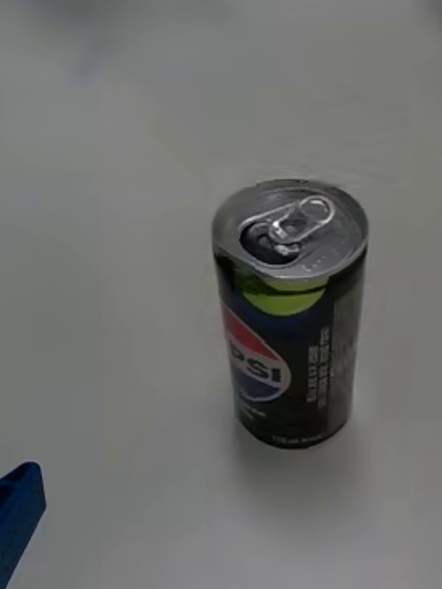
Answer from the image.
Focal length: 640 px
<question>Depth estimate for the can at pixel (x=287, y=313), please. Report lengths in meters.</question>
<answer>0.201 m</answer>
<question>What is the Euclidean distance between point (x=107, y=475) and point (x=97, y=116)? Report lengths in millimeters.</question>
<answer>288 mm</answer>
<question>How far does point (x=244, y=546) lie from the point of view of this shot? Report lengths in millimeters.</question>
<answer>234 mm</answer>
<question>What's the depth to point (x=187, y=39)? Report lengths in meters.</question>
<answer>0.547 m</answer>
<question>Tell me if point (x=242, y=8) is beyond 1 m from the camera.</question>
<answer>No</answer>
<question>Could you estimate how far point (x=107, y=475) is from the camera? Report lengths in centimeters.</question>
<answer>25.8 cm</answer>
